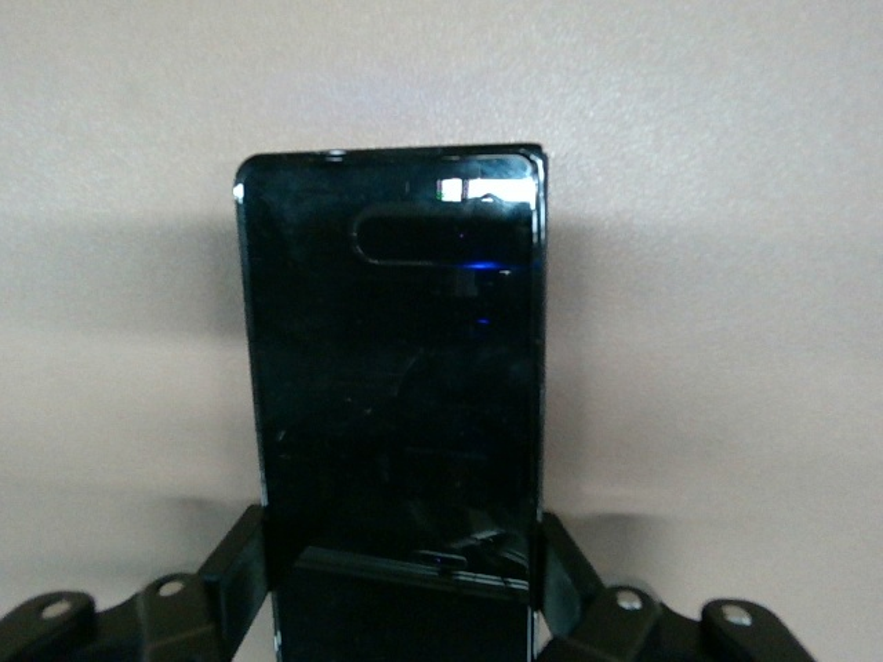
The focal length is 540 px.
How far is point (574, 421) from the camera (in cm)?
14.0
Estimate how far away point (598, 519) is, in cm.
14.5
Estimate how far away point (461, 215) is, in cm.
11.2
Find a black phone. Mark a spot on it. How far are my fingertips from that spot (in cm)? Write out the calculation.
Where the fingertips would meet: pixel (409, 527), depth ≈ 16.4 cm
Black phone: pixel (393, 262), depth ≈ 11.7 cm
Ahead = object depth − fingertip depth = 11.7 − 16.4 = -4.7 cm
Right of the fingertips ≈ 0.0 cm
Down from the fingertips ≈ -7.5 cm
Straight-line distance = √(ahead² + right² + down²) = √((-4.7)² + 0.0² + (-7.5)²) = 8.9 cm
